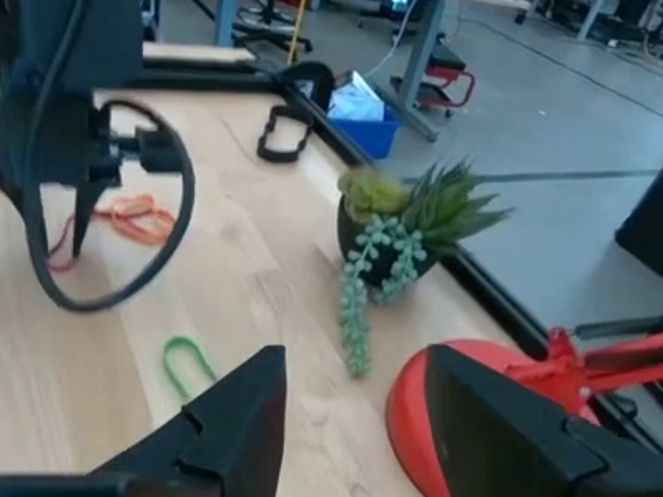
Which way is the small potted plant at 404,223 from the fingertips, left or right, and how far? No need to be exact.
right by 69 mm
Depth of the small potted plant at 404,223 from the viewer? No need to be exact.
420 mm
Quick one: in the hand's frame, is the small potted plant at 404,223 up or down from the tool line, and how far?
down by 55 mm
